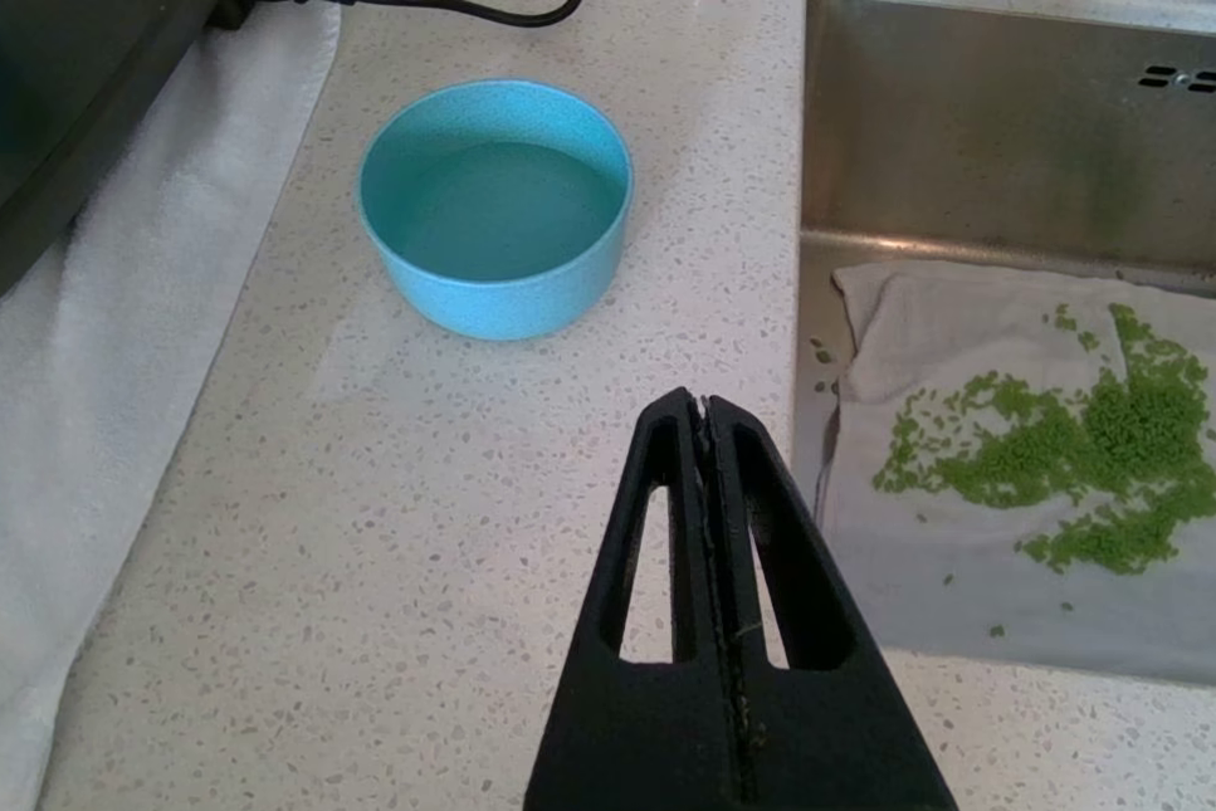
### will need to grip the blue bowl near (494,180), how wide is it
I'd say 11.4 cm.

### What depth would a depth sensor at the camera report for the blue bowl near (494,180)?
Somewhere near 37.9 cm.

